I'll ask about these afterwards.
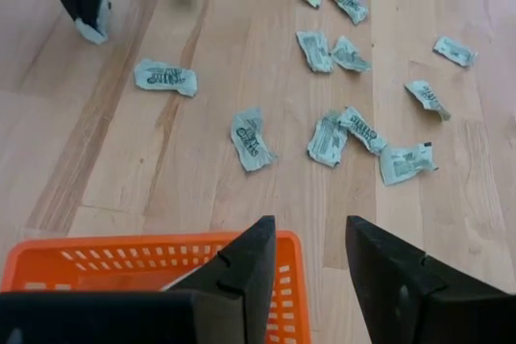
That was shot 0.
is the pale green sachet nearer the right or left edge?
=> right
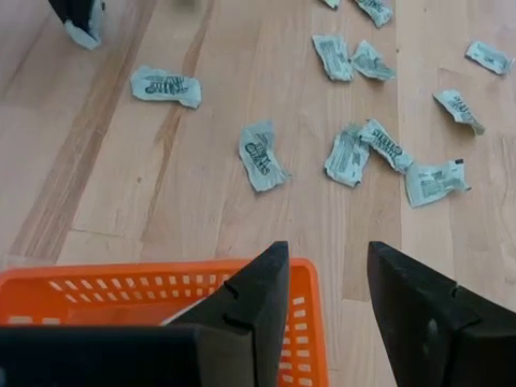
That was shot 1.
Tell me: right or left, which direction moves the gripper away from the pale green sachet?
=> left
